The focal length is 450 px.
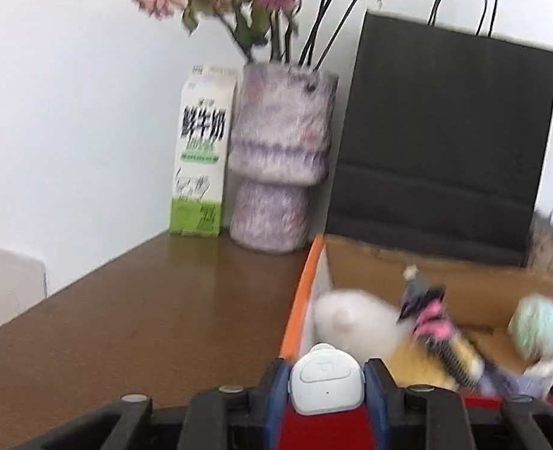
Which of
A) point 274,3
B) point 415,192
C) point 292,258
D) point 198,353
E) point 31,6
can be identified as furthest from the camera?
point 31,6

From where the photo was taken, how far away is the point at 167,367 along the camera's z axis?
1.021 ft

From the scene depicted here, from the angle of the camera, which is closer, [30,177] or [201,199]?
[201,199]

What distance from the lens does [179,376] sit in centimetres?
30.2

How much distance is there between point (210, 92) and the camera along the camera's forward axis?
58.4 centimetres

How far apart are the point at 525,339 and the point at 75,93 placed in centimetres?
80.1

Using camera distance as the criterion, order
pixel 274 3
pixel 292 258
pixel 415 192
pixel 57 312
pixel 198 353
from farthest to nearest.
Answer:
pixel 292 258, pixel 415 192, pixel 274 3, pixel 57 312, pixel 198 353

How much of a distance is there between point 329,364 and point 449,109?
1.494ft

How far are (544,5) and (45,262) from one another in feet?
3.349

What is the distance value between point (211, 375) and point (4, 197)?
786mm

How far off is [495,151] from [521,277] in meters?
0.174

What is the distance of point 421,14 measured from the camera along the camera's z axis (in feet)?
1.886

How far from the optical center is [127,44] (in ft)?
2.302

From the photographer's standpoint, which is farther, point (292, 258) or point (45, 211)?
point (45, 211)

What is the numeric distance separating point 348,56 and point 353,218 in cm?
24.5

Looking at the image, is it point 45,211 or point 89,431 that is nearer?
point 89,431

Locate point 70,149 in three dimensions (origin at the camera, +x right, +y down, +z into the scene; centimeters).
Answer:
(-39.0, -14.6, 77.2)

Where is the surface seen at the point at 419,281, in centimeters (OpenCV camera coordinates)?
(9.0, 3.5, 26.9)

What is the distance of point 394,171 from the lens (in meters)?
0.531

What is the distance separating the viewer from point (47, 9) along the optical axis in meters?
0.729

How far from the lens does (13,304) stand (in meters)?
0.900

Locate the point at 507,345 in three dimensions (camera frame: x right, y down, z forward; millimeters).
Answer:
(225, 117, 385)

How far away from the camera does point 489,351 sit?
0.374 metres
